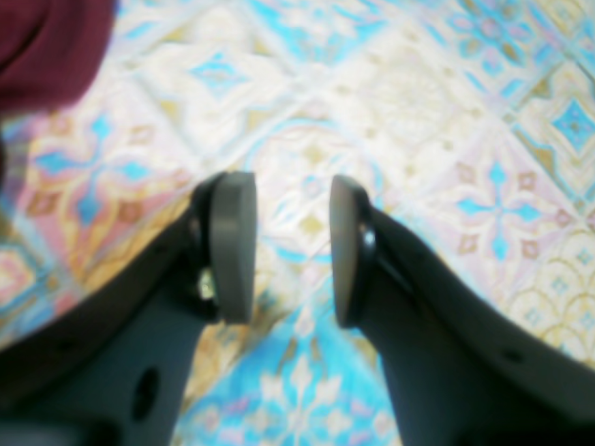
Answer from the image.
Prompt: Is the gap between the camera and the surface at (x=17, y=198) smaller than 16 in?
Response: Yep

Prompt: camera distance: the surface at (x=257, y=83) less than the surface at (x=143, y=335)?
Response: Nope

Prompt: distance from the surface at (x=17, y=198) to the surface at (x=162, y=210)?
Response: Approximately 2.9 in

